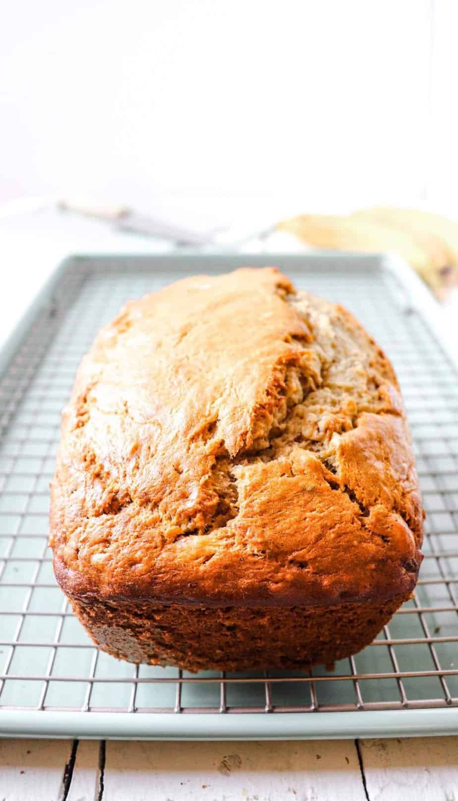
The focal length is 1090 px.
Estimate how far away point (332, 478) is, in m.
0.379
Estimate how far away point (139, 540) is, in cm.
36.7
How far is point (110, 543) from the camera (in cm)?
36.8
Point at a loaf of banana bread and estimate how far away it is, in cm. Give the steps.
Position in the image: (236, 479)
Edges: (233, 274), (236, 668)
Span in pixels = sqrt((236 - 233)^2 + (668 - 274)^2) = 394 px
Physical span ≈ 13.8 cm
Distance = focal length * physical span / span in pixels = 1090 * 13.8 / 394 = 38.2 cm
